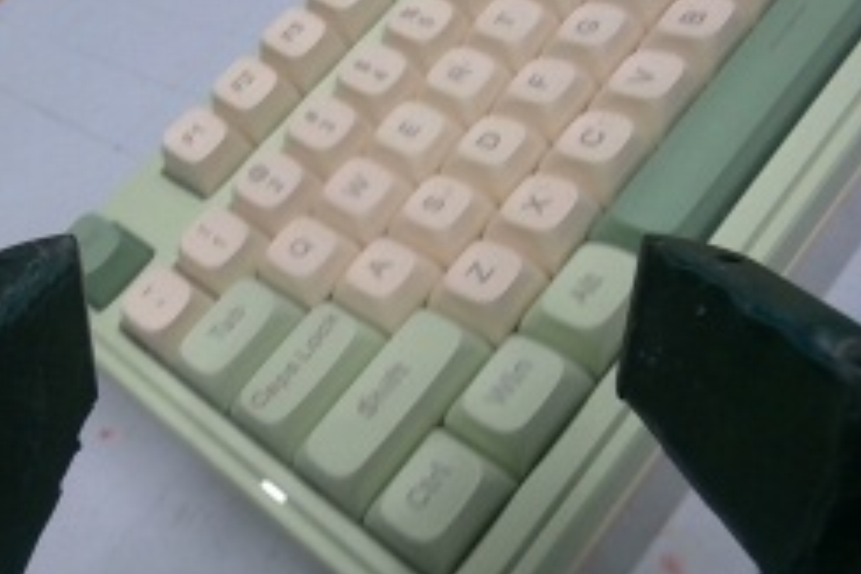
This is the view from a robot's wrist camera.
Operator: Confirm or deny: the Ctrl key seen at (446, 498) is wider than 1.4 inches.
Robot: no
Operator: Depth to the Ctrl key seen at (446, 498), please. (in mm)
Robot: 127 millimetres
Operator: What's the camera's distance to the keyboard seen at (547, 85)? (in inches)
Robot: 7 inches
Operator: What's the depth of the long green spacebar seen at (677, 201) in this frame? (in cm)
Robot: 14 centimetres
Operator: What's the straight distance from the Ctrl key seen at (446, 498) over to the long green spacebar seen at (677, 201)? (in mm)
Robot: 71 millimetres
